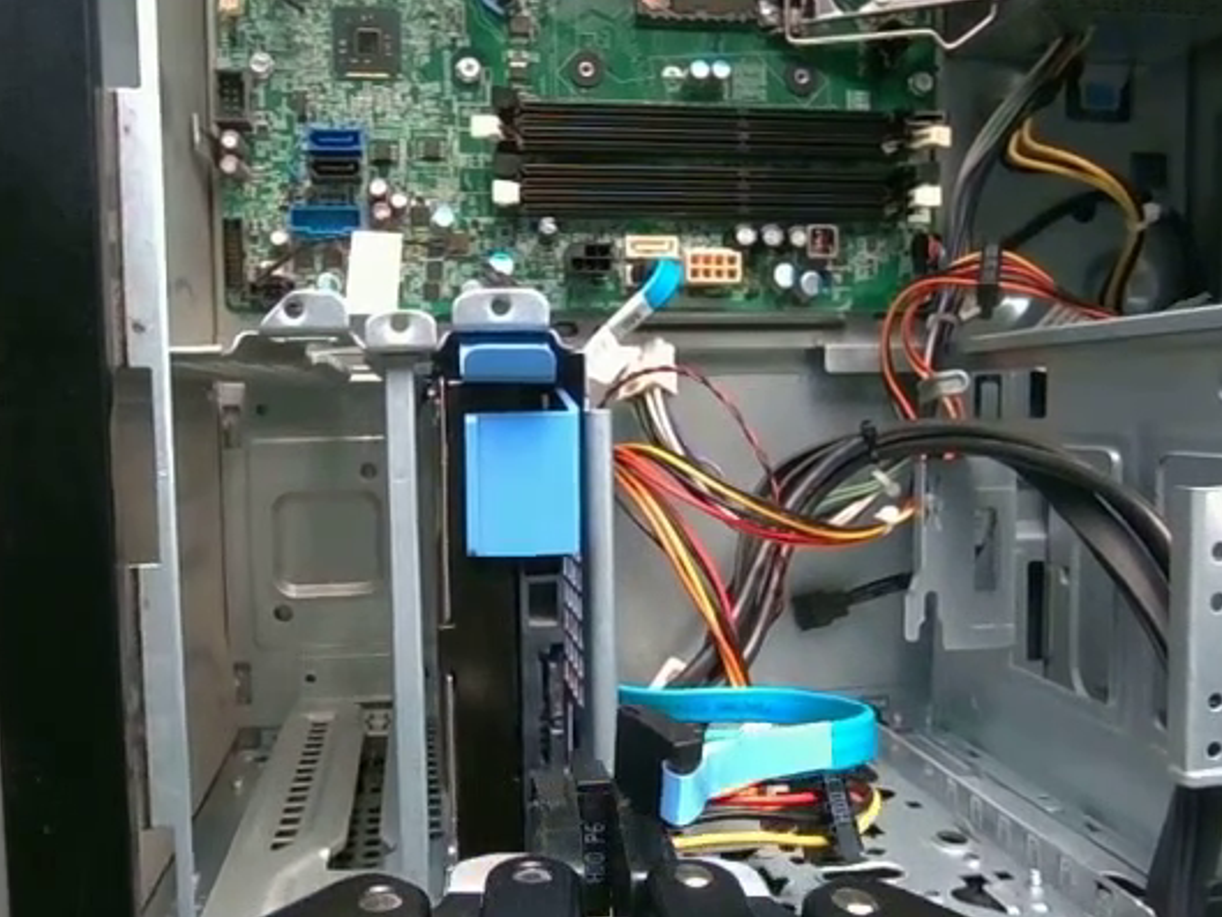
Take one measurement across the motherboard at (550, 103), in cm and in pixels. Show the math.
Real span ~ 24.1 cm
Opposite edges: (215, 103), (932, 103)
Span in pixels = 932 - 215 = 717 px
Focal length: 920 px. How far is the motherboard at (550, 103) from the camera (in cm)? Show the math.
Depth = focal length * real span / span in pixels = 920 * 24.1 / 717 = 30.9 cm
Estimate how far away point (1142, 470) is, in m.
0.232
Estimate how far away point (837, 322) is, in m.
0.329
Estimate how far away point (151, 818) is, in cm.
15.1
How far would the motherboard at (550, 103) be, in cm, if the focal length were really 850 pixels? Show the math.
Depth = focal length * real span / span in pixels = 850 * 24.1 / 717 = 28.6 cm
